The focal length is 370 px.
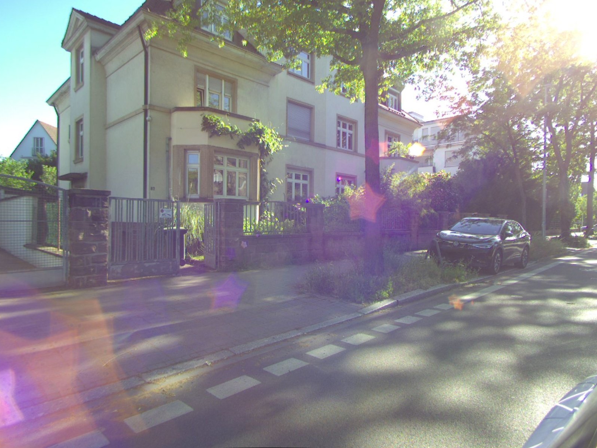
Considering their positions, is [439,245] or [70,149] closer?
[439,245]

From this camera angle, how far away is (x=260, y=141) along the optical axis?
14.6 metres

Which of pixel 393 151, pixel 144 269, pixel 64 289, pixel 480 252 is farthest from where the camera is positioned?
pixel 393 151

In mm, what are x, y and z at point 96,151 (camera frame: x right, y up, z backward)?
(-8745, 3038, -15375)

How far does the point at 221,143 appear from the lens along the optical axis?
13565 mm

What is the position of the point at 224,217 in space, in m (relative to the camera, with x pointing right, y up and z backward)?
(-1.89, 0.17, -9.24)

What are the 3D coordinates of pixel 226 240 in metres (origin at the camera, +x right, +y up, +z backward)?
(-1.83, -0.41, -9.23)

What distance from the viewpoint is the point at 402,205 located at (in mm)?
17498

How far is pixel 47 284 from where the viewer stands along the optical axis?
21.2 feet

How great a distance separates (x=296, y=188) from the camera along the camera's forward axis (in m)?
21.4

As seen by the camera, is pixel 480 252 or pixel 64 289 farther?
pixel 480 252

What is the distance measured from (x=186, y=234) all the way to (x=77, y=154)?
9066 mm

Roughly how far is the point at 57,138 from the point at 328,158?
632 inches

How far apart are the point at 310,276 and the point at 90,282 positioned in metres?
4.38

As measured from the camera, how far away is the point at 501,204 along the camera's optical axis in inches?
1062

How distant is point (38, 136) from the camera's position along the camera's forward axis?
1984 inches

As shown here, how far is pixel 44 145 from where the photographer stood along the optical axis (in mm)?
50344

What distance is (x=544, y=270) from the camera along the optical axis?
39.2ft

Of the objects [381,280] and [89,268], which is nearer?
[89,268]

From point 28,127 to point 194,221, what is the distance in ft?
173

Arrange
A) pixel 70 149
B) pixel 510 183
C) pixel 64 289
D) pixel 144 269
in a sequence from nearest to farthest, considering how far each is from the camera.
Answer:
pixel 64 289 → pixel 144 269 → pixel 70 149 → pixel 510 183

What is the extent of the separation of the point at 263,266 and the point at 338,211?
3812 millimetres

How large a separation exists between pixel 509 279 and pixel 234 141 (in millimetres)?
9901
